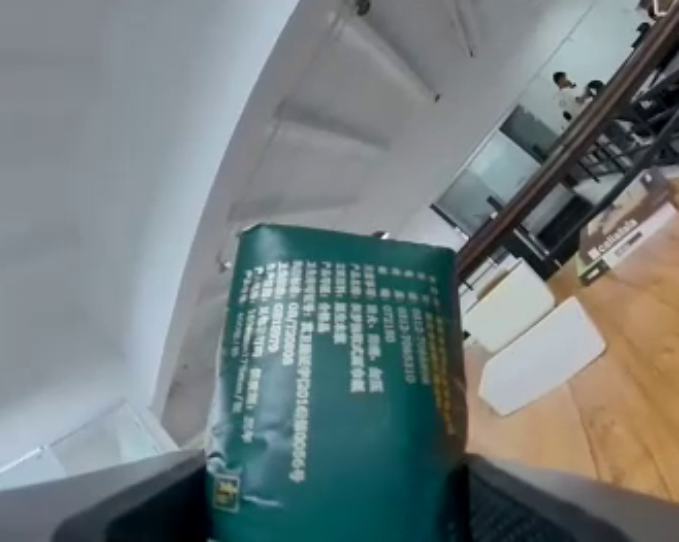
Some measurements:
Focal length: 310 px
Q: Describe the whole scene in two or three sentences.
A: A gripper holds a green packet printed with pale Chinese text in front of the camera, and the view is tilted. To the right is a wood-coloured surface with white objects and a box on it, and a person and dark furniture can be seen in the background. The rest of the view is mostly white and grey walls and ceiling.
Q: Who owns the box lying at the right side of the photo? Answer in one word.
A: Unknown
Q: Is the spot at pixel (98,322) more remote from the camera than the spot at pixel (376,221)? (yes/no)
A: No.
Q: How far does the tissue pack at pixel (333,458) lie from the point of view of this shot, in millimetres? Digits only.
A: 69
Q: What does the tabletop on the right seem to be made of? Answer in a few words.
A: Wood or wood-look material
